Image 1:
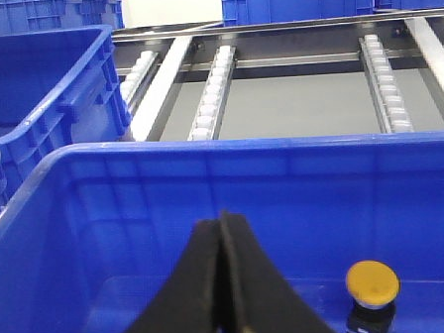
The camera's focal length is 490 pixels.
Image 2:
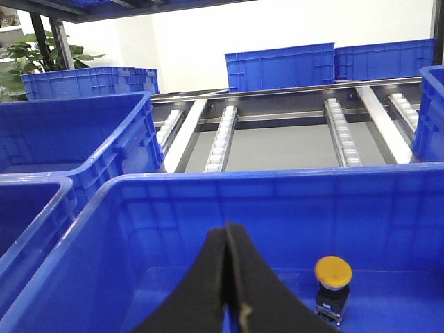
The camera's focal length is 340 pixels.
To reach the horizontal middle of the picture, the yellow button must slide left.
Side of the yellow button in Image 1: right.
